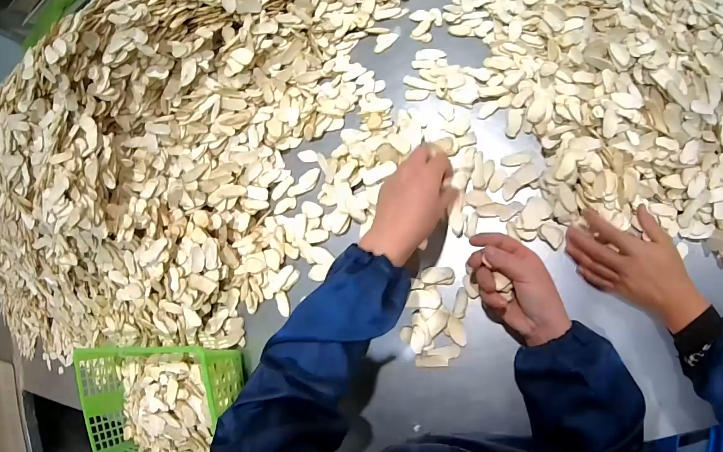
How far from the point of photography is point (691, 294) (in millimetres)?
292

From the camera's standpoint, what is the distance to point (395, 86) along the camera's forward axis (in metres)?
0.518

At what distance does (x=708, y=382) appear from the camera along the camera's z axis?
249mm

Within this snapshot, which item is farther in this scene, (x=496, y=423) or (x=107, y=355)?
(x=107, y=355)

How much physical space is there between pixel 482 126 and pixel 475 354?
291 mm

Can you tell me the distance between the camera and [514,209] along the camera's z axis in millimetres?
430

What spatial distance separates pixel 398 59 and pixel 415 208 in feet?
0.889

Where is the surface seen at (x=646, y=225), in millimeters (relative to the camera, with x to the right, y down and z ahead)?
(299, -13, 320)

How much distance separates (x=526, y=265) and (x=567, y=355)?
103 millimetres

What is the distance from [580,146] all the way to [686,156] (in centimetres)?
14.8

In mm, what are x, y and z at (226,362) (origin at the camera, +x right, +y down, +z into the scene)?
(-185, 179, 469)

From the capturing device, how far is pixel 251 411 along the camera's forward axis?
31.3 cm

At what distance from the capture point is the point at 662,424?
31.2 centimetres

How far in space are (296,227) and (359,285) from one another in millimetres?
186

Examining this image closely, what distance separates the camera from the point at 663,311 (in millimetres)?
311

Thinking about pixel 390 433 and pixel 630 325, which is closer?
pixel 630 325

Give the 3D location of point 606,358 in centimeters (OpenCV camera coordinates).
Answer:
(25.3, 12.8, 31.5)

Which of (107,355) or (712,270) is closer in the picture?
(712,270)

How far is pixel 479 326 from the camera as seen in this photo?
1.378 ft

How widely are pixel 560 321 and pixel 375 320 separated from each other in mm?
190

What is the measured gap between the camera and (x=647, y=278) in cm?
32.0
